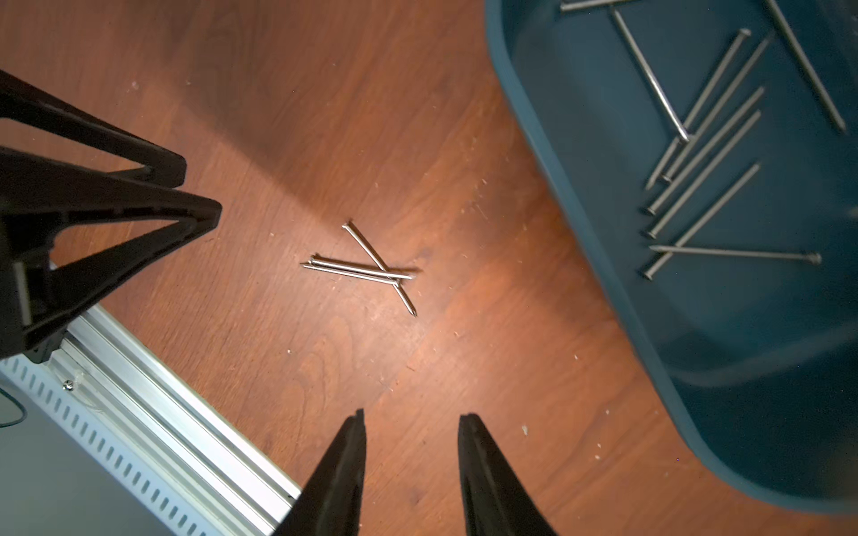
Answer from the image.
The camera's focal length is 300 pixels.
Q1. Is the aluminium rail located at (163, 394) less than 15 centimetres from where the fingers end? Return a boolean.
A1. false

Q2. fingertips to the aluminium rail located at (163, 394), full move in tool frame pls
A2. left: 21.8 centimetres, down: 11.7 centimetres, forward: 11.8 centimetres

